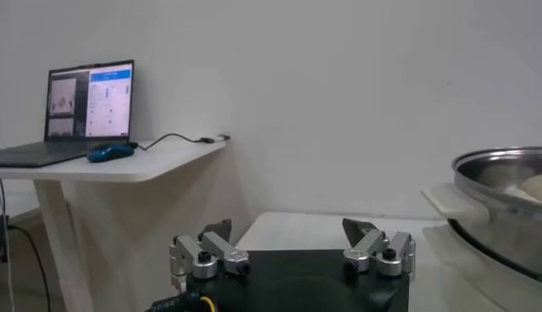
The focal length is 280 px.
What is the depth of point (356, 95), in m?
0.670
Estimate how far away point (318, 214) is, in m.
0.762
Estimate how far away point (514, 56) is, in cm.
55.7
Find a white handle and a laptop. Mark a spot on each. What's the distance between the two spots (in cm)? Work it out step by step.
White handle: at (452, 203), depth ≈ 31.0 cm
Laptop: at (89, 90), depth ≈ 86.3 cm
Gap across the image ≈ 82.2 cm
Depth gap = 86.3 − 31.0 = 55.3 cm
Straight-line distance = √(gap across the image² + depth gap²) = √(82.2² + 55.3²) = 99.1 cm
